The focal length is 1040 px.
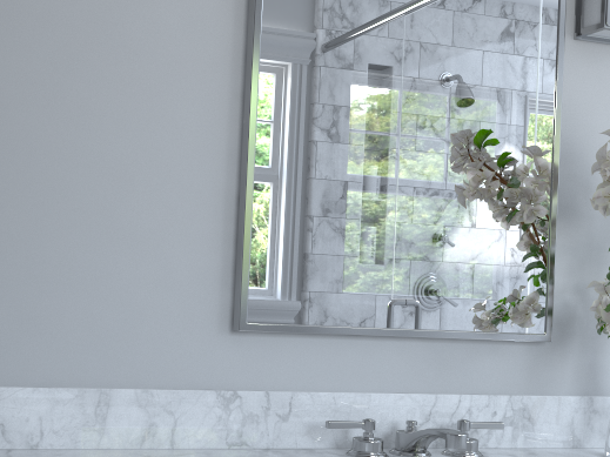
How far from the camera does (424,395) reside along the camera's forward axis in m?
2.11

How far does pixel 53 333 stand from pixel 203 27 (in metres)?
0.64

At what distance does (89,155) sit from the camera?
188 cm

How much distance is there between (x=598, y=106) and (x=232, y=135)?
0.84 metres

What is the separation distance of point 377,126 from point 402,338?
0.43 m

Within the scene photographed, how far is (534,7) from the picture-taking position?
2229 mm

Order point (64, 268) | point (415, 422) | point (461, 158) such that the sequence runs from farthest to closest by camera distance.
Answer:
point (461, 158)
point (415, 422)
point (64, 268)

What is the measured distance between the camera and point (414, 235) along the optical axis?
2100 mm

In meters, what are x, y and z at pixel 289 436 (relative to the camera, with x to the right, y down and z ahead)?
(-0.03, 0.40, 1.99)

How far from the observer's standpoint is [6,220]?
71.4 inches

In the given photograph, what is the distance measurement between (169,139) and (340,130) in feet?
1.11

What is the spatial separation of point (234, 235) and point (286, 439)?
403 mm

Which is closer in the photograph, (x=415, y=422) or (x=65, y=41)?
(x=65, y=41)

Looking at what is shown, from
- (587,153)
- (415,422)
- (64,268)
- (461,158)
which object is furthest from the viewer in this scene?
(587,153)

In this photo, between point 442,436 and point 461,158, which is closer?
point 442,436

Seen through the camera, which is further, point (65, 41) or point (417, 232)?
point (417, 232)

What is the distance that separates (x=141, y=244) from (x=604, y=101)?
1.08m

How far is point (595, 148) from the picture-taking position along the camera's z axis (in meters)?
2.31

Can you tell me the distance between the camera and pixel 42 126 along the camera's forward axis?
184cm

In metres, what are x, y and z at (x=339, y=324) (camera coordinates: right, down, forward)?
(0.07, 0.19, 2.03)

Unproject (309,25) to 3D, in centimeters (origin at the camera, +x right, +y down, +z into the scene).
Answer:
(1, -39, 203)

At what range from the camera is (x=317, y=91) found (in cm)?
203

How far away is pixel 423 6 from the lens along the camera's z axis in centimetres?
213
